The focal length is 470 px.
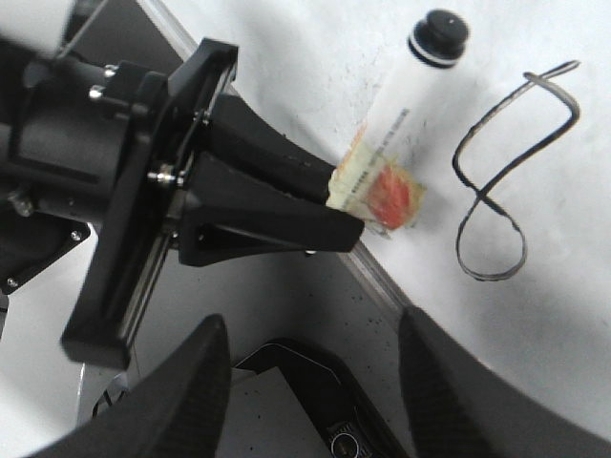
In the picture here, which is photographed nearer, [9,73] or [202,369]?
[202,369]

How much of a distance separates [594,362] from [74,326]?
18.1 cm

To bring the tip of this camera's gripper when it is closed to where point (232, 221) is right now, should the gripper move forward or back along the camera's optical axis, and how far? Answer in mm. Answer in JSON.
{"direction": "forward", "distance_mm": 55}

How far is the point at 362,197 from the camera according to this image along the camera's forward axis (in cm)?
17.5

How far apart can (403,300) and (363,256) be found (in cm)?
3.3

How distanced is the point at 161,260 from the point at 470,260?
0.130 metres

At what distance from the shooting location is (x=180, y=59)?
0.355m

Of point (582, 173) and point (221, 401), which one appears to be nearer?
point (221, 401)

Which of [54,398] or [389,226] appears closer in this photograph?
[389,226]

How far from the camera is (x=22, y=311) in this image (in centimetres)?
41.3

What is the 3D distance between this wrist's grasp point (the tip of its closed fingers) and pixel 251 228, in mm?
69

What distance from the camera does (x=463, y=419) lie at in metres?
0.070

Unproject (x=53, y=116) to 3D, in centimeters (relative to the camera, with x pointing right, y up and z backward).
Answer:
(-8.6, 3.4, -15.9)

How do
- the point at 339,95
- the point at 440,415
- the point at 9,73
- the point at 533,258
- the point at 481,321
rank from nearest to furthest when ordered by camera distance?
the point at 440,415, the point at 9,73, the point at 533,258, the point at 481,321, the point at 339,95

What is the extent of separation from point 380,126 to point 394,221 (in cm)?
4.4

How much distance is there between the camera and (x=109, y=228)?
15.3 centimetres

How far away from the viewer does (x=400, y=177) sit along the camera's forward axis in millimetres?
172

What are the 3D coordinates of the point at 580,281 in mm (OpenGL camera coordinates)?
(98, -22, -171)

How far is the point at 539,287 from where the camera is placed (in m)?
0.184

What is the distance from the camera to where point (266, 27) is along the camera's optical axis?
272mm

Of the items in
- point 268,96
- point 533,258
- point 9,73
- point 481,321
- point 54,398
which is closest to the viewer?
point 9,73

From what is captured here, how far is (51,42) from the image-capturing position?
14.2 cm

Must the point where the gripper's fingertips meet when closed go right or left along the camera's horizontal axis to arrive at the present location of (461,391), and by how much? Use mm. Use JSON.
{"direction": "right", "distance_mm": 24}

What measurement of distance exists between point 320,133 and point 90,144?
0.427ft

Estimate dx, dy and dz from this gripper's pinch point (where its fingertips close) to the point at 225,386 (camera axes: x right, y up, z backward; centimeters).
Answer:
(-2.0, -0.8, 0.7)

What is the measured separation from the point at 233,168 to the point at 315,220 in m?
0.037

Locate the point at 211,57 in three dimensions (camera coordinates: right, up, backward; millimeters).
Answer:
(-44, 72, -209)
